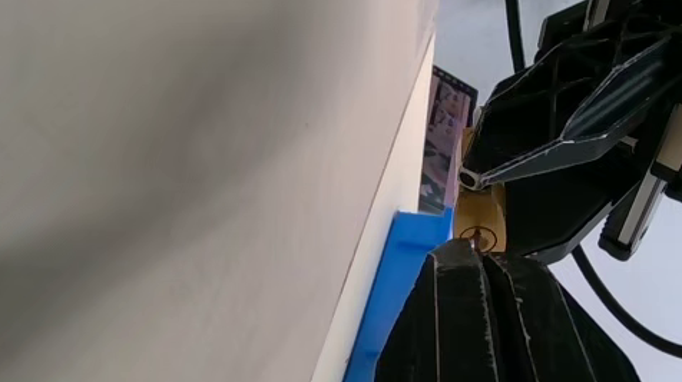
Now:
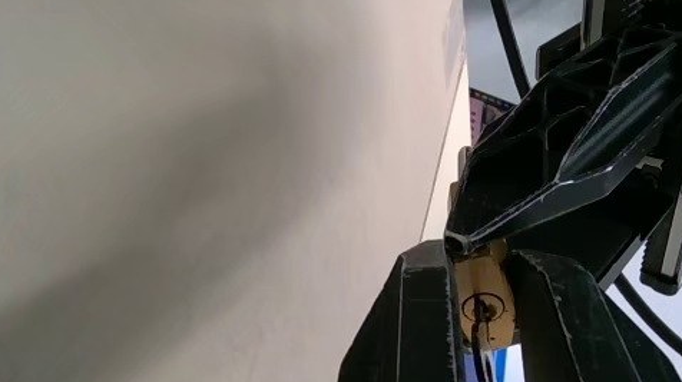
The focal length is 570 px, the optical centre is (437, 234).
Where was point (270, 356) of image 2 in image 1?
[230, 290]
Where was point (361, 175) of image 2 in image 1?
[333, 124]
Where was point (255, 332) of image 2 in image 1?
[222, 264]
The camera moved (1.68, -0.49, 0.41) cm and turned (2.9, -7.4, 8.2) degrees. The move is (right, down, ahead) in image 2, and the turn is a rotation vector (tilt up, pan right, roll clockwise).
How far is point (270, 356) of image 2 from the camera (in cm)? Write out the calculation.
Match in image 1: (230, 290)
Lens distortion: small
With the camera's turn undone = (230, 290) rotated by (-2.9, 7.4, -8.2) degrees = (320, 340)
Parallax in x = 320 − 270 = 50 px
Pixels from centre = 320 − 437 = -117 px
Depth = (focal length × move right − pixels from centre × move ahead) / parallax = (570 × 1.68 − (-117) × 0.41) / 50 = (957.6 − (-47.97)) / 50 = 1005.57 / 50 = 20.1 cm
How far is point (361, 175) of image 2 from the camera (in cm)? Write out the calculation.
Match in image 1: (333, 124)
Lens distortion: small
With the camera's turn undone = (333, 124) rotated by (-2.9, 7.4, -8.2) degrees = (396, 165)
Parallax in x = 396 − 361 = 35 px
Pixels from centre = 396 − 437 = -41 px
Depth = (focal length × move right − pixels from centre × move ahead) / parallax = (570 × 1.68 − (-41) × 0.41) / 35 = (957.6 − (-16.81)) / 35 = 974.41 / 35 = 27.8 cm
